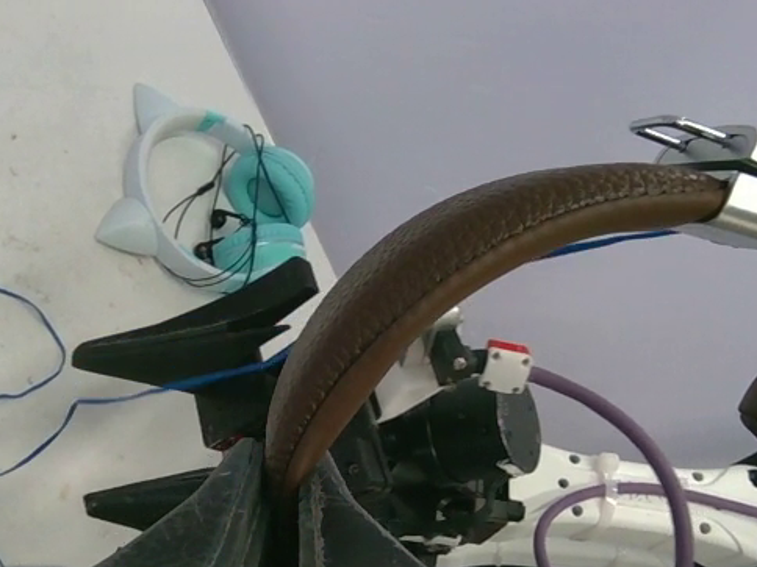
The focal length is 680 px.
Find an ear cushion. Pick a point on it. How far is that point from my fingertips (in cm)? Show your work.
Where the fingertips would meet: at (285, 453), depth: about 14.9 cm
Ear cushion: at (287, 196), depth: about 63.9 cm
Ahead = object depth - fingertip depth = 63.9 - 14.9 = 49.0 cm
Right of the fingertips: about -1.6 cm
Down from the fingertips: about -18.8 cm
Total distance = sqrt(ahead^2 + right^2 + down^2) = sqrt(49.0^2 + (-1.6)^2 + (-18.8)^2) = 52.5 cm
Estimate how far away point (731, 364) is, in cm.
69.7
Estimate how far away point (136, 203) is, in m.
0.554
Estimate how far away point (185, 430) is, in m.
0.565
